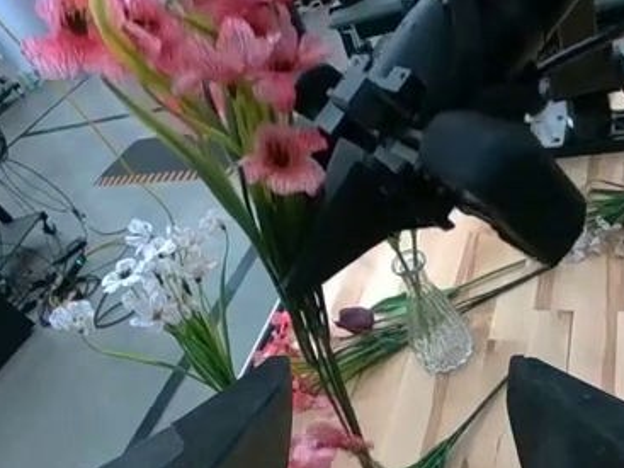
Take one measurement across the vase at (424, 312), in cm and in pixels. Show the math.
True size ≈ 5.1 cm
Endpoints: (407, 323), (448, 299)
Size in pixels = √((448 − 407)² + (323 − 299)²) = 48 px
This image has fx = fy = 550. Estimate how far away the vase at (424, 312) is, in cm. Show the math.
Distance = focal length × true size / size in pixels = 550 × 5.1 / 48 = 58.4 cm
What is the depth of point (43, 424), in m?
2.138
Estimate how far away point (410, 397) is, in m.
0.603
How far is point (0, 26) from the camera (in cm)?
507.6
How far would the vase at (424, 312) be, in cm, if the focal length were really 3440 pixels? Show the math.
Distance = focal length × true size / size in pixels = 3440 × 5.1 / 48 = 365.5 cm
